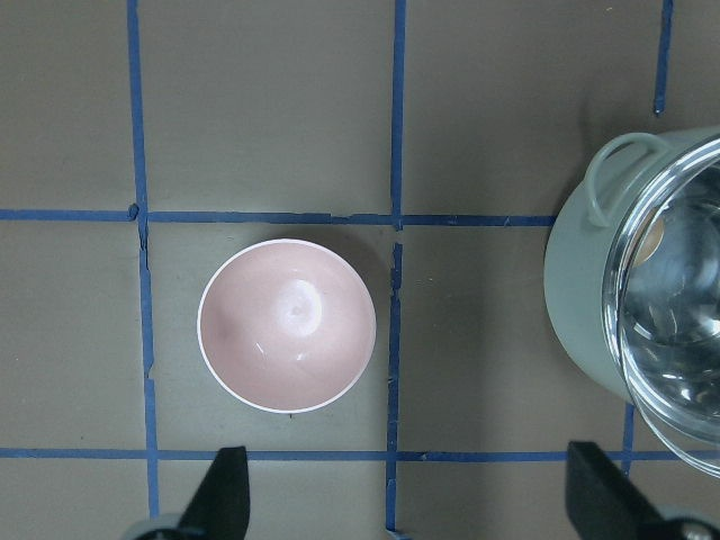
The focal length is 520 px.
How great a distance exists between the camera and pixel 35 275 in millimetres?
491

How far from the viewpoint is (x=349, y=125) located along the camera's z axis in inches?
18.82

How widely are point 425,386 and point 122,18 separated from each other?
17.33 inches

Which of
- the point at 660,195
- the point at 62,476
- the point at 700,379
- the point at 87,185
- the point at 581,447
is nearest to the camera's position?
the point at 581,447

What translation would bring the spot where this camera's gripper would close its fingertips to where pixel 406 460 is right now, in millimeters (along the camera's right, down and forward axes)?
(30, 135, 364)

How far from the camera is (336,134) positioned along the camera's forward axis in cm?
47.9

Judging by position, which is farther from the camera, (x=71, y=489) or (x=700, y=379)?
(x=71, y=489)

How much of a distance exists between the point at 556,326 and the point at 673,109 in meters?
0.231

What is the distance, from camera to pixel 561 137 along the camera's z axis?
484 millimetres

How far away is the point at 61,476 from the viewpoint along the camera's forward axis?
51.9 cm

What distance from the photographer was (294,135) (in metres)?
0.478

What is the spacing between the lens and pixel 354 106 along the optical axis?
47.6cm

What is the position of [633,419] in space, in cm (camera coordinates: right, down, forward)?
(27.1, 15.1, 52.3)

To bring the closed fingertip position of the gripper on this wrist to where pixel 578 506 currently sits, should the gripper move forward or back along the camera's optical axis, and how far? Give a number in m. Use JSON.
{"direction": "back", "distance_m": 0.022}

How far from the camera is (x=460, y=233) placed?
494 millimetres

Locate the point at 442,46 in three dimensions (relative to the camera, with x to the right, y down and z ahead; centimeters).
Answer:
(7.0, -20.1, 47.0)

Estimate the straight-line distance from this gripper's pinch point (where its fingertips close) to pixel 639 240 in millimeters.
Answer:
289

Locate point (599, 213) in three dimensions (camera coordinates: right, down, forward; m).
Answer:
(0.172, -0.041, 0.382)

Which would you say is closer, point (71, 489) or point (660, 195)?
point (660, 195)

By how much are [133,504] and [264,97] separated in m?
0.423

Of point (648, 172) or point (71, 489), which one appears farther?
point (71, 489)

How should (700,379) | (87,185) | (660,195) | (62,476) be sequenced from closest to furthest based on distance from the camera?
(660,195), (700,379), (87,185), (62,476)

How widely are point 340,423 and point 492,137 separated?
31.2 cm

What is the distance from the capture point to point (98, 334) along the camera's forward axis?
1.640 feet

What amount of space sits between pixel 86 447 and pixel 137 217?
0.775ft

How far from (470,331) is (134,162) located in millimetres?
354

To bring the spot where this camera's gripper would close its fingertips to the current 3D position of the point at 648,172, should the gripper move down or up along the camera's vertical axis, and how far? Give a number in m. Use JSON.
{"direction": "up", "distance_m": 0.127}
